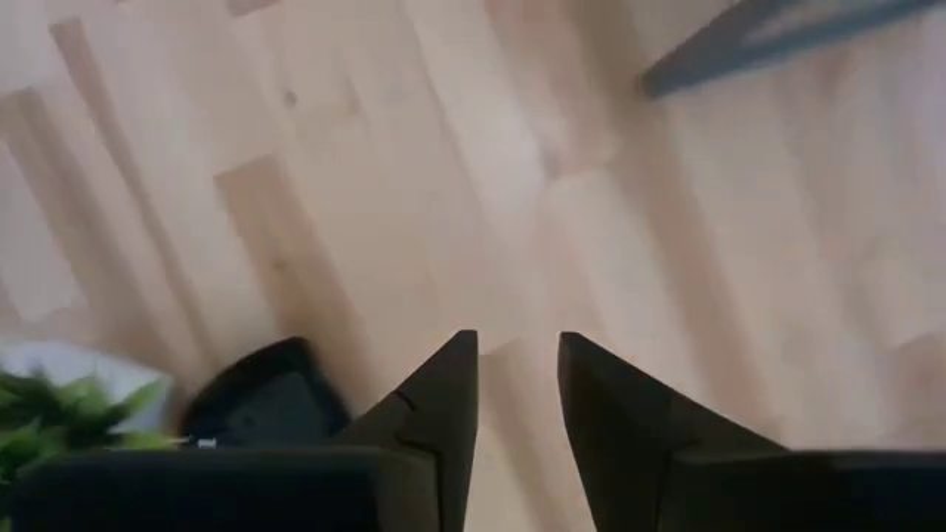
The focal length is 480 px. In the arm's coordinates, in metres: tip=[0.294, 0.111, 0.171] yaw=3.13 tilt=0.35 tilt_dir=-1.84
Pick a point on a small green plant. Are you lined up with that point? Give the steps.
Small green plant: pixel (59, 407)
Where the gripper would land: (463, 292)
Error right in the image ≈ -0.206 m
Error up in the image ≈ -0.056 m
Image right, in the arm's axes = (cos(yaw), sin(yaw)) = (cos(3.13), sin(3.13)) = (-1.000, 0.012)
Image up, in the arm's axes = (-sin(yaw), cos(yaw)) = (-0.012, -1.000)
Move = error right · image right + error up · image up = -0.206 · (-1.000, 0.012) + (-0.056) · (-0.012, -1.000) = (0.207, 0.054) m
New position = tip + move = (0.294, 0.111) + (0.207, 0.054) = (0.501, 0.165) m
Length of the move = √(0.207² + 0.054²) = 0.214 m
Lined up (within 0.02 m)? 0.214 ≥ 0.02, so no
